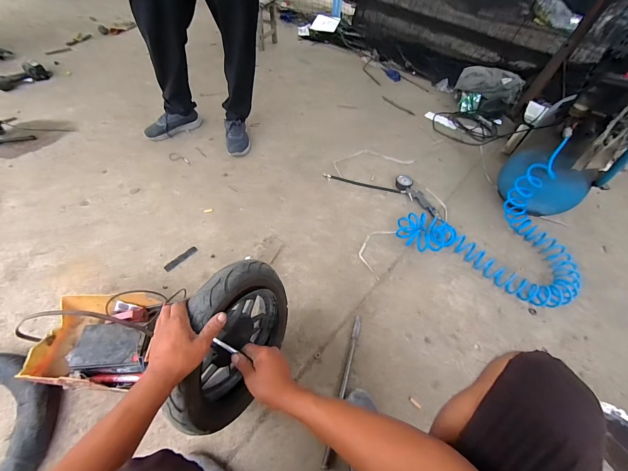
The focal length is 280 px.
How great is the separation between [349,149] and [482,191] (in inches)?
23.16

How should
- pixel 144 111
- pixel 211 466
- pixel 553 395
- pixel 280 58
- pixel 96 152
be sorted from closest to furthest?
pixel 553 395 < pixel 211 466 < pixel 96 152 < pixel 144 111 < pixel 280 58

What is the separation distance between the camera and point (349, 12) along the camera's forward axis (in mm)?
1953

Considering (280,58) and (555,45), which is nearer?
(555,45)

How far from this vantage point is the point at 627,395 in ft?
2.35

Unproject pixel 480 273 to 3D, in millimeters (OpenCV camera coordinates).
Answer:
(563, 128, 936)

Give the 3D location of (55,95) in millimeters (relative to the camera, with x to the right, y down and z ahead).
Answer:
(-1280, -694, 1374)

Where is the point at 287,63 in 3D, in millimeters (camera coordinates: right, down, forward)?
(-162, -1057, 1703)

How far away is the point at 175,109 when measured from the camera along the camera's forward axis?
1.18 meters

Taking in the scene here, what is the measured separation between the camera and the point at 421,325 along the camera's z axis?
83.3 centimetres

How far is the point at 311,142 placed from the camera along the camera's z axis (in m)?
1.32

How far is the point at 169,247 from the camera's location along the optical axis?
93.8cm

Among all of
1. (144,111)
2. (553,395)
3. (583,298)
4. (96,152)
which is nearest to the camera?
(553,395)

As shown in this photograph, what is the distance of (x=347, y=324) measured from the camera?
82.0cm

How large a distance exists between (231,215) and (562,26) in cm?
171.1

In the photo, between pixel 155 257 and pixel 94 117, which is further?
pixel 94 117

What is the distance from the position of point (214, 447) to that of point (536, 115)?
5.522 ft

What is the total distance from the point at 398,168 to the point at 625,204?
84.2 centimetres

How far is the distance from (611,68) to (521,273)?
0.65 metres

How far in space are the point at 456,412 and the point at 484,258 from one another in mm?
676

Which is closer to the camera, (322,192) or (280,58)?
(322,192)

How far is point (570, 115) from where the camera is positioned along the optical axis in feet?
2.79

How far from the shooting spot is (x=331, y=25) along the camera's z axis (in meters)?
1.89
